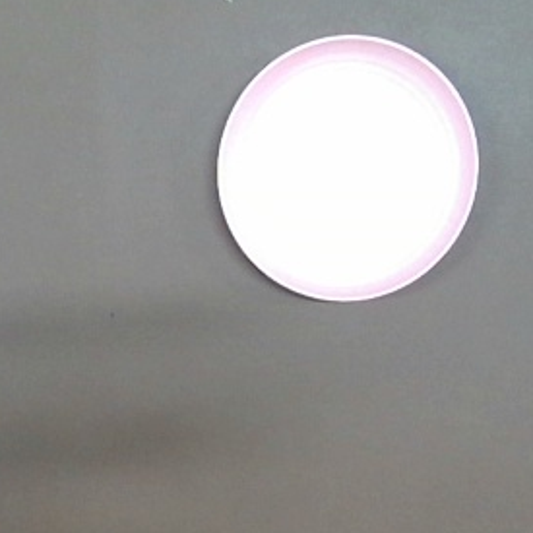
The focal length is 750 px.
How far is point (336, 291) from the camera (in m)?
0.594
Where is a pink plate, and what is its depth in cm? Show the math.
Pixel: (349, 140)
Edges: (347, 35), (347, 299)
Size in the image = 299 − 35 = 264 px
Physical size ≈ 19.7 cm
Distance = focal length × physical size ÷ size in the image = 750 × 19.7 ÷ 264 = 56.0 cm
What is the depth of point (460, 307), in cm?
60.8
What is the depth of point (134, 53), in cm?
57.8
